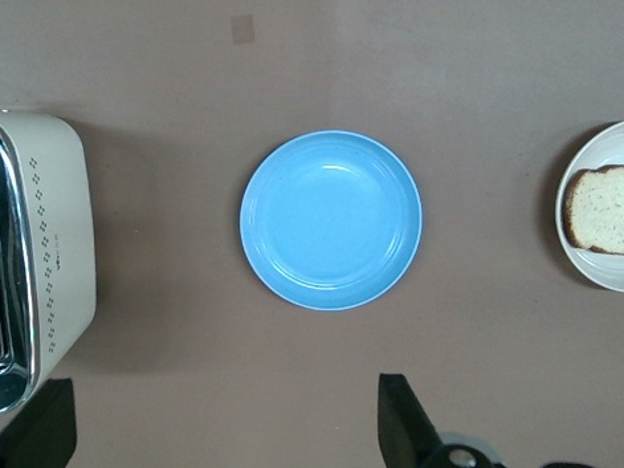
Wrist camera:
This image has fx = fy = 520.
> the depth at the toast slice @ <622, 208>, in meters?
Depth: 0.570 m.
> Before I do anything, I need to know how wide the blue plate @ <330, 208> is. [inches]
Maybe 7.8 in.
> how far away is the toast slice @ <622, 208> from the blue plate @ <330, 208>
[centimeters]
Around 32.7 cm.
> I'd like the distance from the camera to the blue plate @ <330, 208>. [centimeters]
It's 57.1 cm away.
